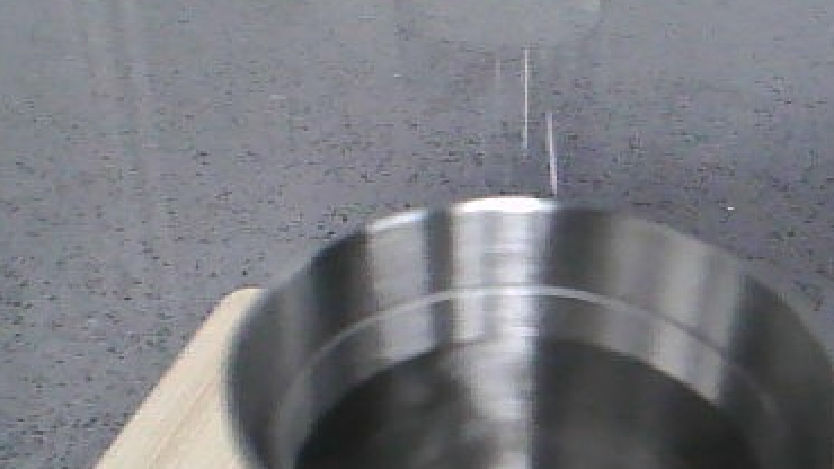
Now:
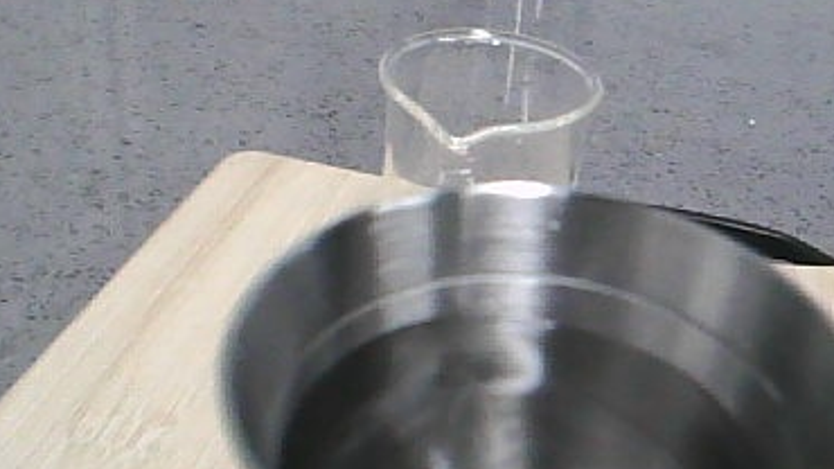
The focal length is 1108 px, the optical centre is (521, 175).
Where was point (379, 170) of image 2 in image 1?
hidden
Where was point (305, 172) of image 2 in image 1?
hidden
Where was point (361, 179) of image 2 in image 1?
hidden
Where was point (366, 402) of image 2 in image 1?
moved
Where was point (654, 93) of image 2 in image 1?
[636, 185]
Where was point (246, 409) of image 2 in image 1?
on the gripper
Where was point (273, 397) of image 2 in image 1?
on the gripper
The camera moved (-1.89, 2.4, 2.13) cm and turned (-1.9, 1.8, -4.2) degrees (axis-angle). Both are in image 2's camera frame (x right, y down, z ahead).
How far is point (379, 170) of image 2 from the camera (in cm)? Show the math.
In image 1: hidden, so can't triangulate
Estimated depth ≈ 35.9 cm
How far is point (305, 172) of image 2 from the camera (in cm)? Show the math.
In image 1: hidden, so can't triangulate
Estimated depth ≈ 31.8 cm
